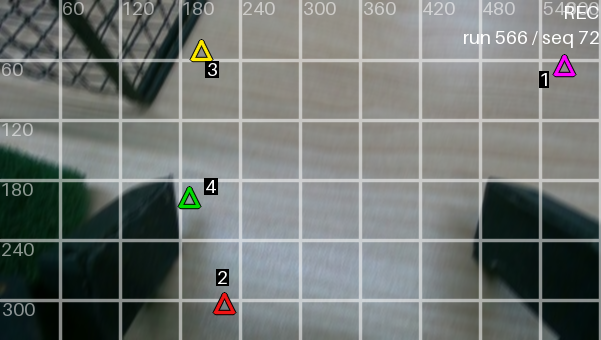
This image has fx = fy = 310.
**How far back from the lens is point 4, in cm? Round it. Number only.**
10

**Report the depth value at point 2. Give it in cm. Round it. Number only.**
9

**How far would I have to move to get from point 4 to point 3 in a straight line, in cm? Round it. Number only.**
7

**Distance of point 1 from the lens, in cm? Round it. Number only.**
13

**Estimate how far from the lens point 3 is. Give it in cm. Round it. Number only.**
14

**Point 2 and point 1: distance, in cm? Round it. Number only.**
16

